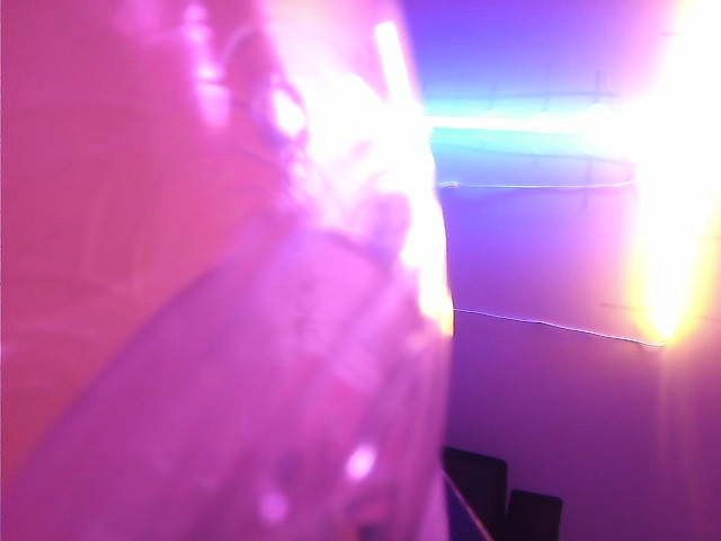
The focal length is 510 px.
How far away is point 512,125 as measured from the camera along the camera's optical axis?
164.8 cm

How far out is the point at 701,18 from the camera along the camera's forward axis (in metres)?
1.477

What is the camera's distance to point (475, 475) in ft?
5.027

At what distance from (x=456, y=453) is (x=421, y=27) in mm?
1359

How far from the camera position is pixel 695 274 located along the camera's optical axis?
153.3cm

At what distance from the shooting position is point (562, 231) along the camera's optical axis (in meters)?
1.637

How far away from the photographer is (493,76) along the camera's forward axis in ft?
5.385

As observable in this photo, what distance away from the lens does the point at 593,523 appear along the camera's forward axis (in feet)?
5.150

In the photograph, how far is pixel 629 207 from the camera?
1.579 metres

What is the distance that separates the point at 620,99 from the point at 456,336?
888 mm

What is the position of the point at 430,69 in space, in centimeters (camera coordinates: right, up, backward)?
(21.0, 65.7, -169.3)

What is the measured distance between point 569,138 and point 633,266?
0.444m

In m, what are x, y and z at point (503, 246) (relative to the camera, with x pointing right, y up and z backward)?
(0.448, 0.075, -1.689)

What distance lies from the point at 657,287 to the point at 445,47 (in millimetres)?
1003

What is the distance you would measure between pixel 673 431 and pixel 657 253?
0.536 meters

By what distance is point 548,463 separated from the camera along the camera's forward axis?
1.631 m

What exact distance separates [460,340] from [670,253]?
2.266 feet

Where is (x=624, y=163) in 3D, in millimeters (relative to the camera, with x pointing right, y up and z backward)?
(786, 320, -1571)
